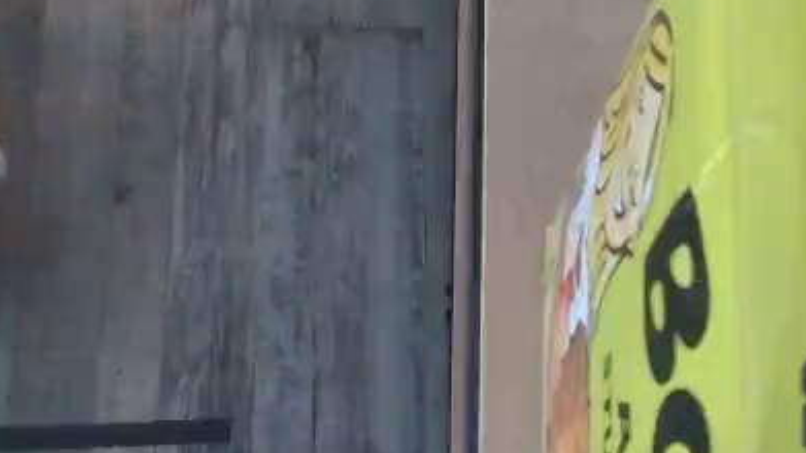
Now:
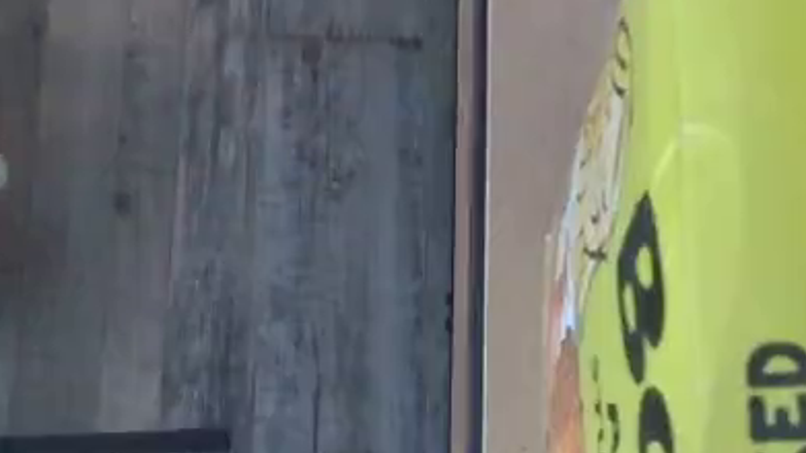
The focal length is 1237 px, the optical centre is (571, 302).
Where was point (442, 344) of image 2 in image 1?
[441, 336]
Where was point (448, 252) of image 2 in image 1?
[448, 243]
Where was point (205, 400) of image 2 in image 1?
[204, 391]
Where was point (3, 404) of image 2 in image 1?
[1, 395]
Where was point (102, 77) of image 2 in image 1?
[100, 67]
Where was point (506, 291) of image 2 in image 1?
[502, 284]
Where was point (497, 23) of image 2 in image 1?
[495, 14]
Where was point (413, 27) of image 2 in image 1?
[413, 17]
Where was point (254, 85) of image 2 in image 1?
[253, 75]
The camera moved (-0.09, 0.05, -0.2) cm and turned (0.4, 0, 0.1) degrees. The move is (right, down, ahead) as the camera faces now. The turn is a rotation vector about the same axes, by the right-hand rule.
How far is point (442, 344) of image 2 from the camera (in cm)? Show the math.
In image 1: (441, 336)
Lens distortion: small
With the camera's turn undone = (441, 336) rotated by (-0.4, 0, -0.1) degrees = (441, 345)
Disparity in x = 441 - 442 = -1 px, too small to triangulate
Depth ~ 98.8 cm
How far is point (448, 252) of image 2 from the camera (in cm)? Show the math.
In image 1: (448, 243)
Lens distortion: small
With the camera's turn undone = (448, 243) rotated by (-0.4, 0, -0.1) degrees = (448, 252)
Disparity in x = 448 - 448 = 0 px, too small to triangulate
Depth ~ 100.9 cm
